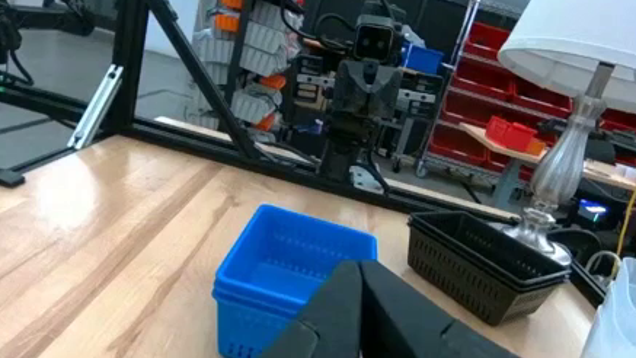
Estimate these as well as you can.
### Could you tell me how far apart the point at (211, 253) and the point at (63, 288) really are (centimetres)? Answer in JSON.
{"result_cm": 14.7}

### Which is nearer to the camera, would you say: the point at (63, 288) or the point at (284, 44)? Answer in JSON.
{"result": "point at (63, 288)"}

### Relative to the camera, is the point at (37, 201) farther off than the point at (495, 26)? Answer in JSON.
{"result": false}

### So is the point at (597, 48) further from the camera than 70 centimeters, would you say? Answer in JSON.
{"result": false}

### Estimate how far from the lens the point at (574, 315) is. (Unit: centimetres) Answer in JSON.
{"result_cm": 57.2}

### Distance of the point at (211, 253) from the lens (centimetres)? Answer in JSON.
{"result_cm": 47.5}

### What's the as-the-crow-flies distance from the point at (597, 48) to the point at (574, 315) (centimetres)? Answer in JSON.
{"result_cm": 31.2}

